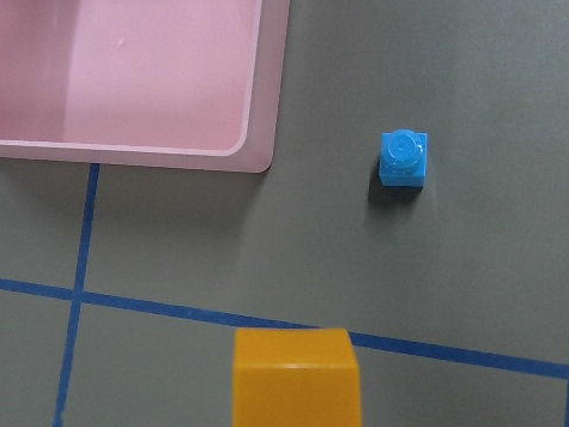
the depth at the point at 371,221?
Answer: 42.9 cm.
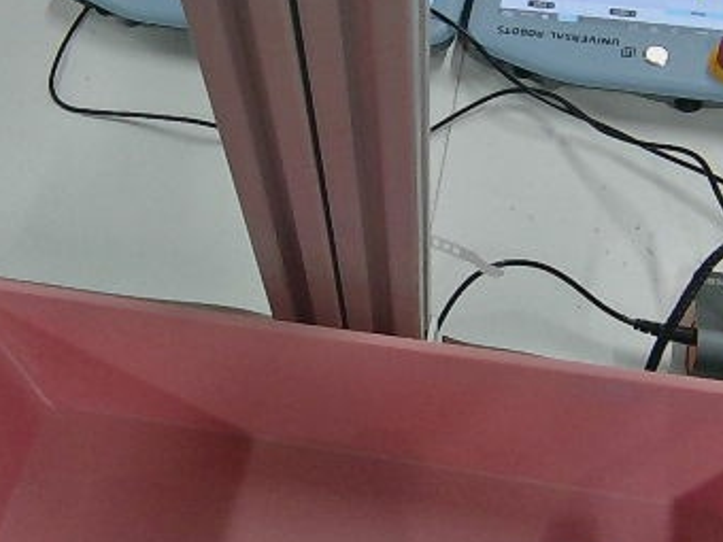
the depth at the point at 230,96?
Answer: 27.9 cm.
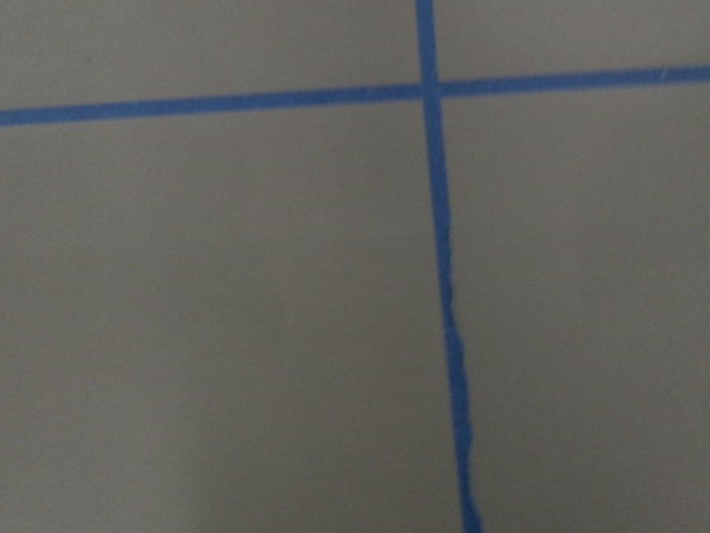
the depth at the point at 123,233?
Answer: 30.7 cm.
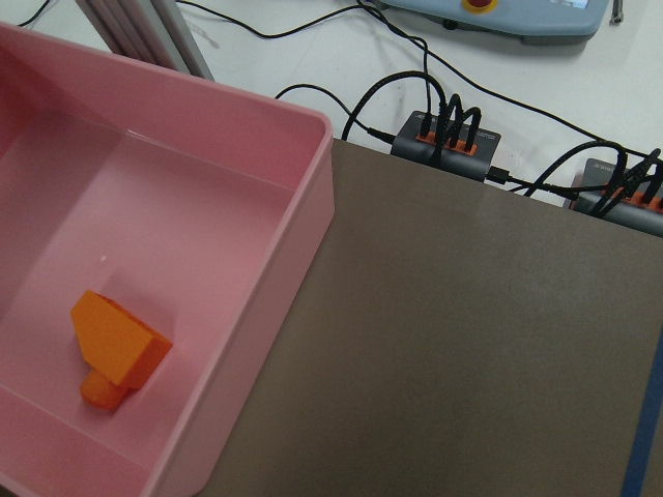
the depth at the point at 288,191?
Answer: 37.5 cm.
